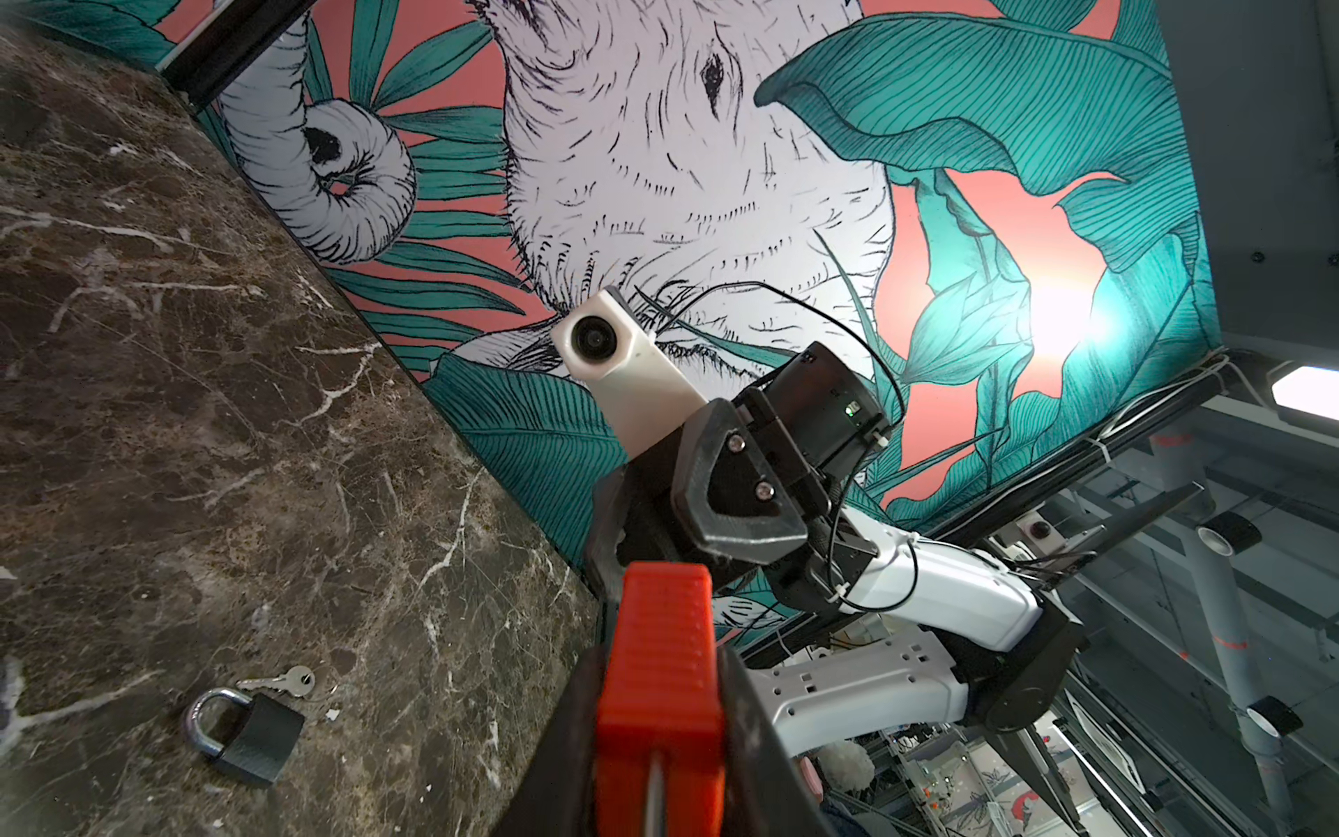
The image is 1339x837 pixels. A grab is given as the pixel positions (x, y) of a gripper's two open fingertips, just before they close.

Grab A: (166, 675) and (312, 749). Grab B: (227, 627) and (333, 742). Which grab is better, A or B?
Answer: A

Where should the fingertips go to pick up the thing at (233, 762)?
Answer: [[174, 671], [301, 791]]

